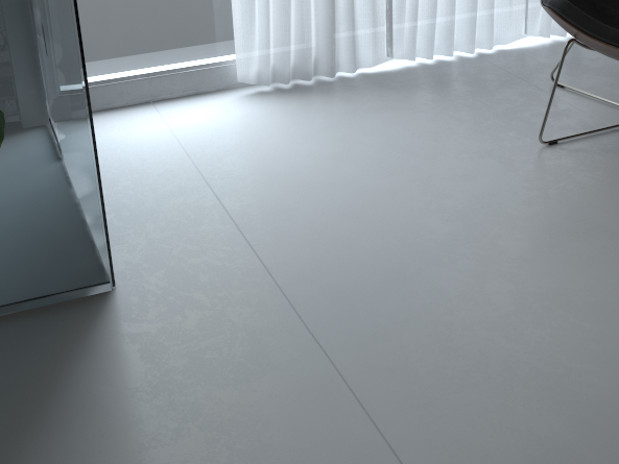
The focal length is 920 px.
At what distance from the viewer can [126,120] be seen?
10.3ft

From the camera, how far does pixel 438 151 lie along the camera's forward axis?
282cm

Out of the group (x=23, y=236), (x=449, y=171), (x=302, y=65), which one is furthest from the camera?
(x=302, y=65)

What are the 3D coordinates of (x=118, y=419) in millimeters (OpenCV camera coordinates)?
(-364, 355, 1800)

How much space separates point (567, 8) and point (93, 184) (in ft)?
4.71

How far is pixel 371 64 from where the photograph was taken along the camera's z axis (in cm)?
348

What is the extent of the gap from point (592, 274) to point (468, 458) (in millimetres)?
698

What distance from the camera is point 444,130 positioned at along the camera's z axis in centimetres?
296

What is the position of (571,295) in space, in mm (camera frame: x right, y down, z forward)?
(588, 140, 2114)

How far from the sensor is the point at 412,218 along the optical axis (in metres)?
2.46

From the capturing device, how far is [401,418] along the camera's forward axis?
1776mm

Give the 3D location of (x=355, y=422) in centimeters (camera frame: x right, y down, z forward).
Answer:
(8, 35, 177)

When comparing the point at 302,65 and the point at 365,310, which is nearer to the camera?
the point at 365,310

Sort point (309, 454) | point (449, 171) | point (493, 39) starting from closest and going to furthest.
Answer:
point (309, 454) < point (449, 171) < point (493, 39)

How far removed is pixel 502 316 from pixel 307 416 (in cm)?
53

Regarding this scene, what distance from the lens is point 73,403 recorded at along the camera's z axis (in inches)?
72.7

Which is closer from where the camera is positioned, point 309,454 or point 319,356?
point 309,454

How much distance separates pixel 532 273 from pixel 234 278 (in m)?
0.70

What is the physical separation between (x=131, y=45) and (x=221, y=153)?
0.66m

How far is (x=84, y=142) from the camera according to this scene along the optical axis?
2012 mm

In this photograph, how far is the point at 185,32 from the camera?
328 centimetres

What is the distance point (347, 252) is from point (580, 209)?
2.15 ft

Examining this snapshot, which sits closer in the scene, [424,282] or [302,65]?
[424,282]
